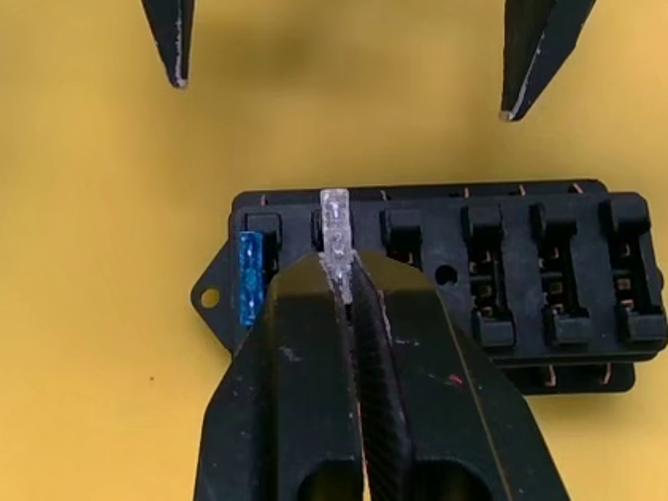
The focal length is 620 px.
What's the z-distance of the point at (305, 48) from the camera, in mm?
169mm.
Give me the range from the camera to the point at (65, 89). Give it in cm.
16.3cm.
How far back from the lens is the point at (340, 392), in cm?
6.5cm.
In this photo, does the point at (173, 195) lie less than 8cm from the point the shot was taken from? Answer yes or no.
No.
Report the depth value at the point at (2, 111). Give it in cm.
16.2cm.
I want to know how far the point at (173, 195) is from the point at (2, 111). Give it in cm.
5.5cm.
